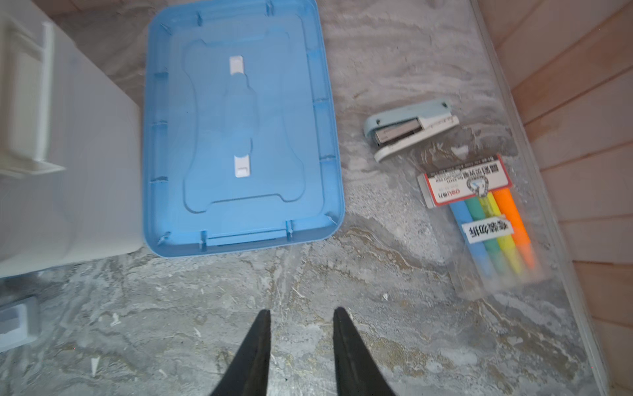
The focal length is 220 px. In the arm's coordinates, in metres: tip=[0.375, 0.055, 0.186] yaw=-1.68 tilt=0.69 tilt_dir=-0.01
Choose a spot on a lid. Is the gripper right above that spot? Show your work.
Lid: pixel (242, 184)
Where the gripper would land: (310, 273)
Offset right in the image ≈ -0.085 m
Offset up in the image ≈ 0.101 m
Image right, in the arm's axes = (cos(yaw), sin(yaw)) = (cos(-1.68), sin(-1.68)) = (-0.109, -0.994)
Image up, in the arm's axes = (-sin(yaw), cos(yaw)) = (0.994, -0.109)
Move = offset right * image right + offset up * image up = -0.085 * (-0.109, -0.994) + 0.101 * (0.994, -0.109) = (0.110, 0.073) m
Target = tip + move = (0.375, 0.055) + (0.110, 0.073) = (0.485, 0.128) m
Distance to move = sqrt(0.110^2 + 0.073^2) = 0.132 m
Lined up (within 0.02 m)? 0.132 >= 0.02, so no
